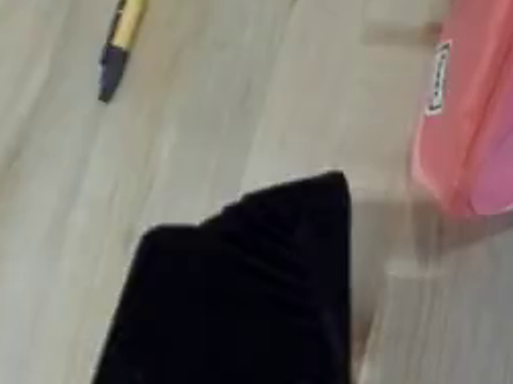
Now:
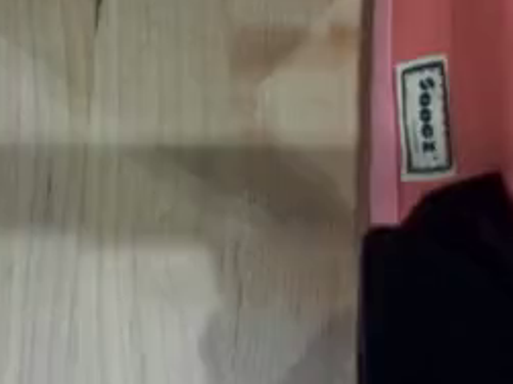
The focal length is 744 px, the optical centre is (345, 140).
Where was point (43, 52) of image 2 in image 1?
[261, 17]
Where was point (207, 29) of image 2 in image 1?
[352, 16]
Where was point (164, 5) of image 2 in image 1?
out of view
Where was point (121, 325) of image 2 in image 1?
[269, 173]
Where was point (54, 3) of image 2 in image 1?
out of view
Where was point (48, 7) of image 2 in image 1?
out of view
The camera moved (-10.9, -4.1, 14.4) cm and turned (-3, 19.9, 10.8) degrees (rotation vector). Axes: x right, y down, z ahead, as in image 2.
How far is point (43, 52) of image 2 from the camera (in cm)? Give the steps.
In image 1: (261, 17)
Lens distortion: small
Without the rotation = (261, 17) rotated by (3, -19.9, -10.8) degrees = (-54, 7)
Shift in x = -54 - 43 = -97 px
Pixels from centre = -54 - 345 = -399 px
Depth = (focal length × move right - pixels from centre × move ahead) / shift = (744 × (-10.9) - (-399) × 14.4) / (-97) = (-8109.6 - (-5745.6)) / (-97) = -2364 / (-97) = 24.4 cm
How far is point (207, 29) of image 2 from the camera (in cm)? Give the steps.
In image 1: (352, 16)
Lens distortion: small
Without the rotation = (352, 16) rotated by (3, -19.9, -10.8) degrees = (54, -7)
Shift in x = 54 - 207 = -153 px
Pixels from centre = 54 - 345 = -291 px
Depth = (focal length × move right - pixels from centre × move ahead) / shift = (744 × (-10.9) - (-291) × 14.4) / (-153) = (-8109.6 - (-4190.4)) / (-153) = -3919.2 / (-153) = 25.6 cm
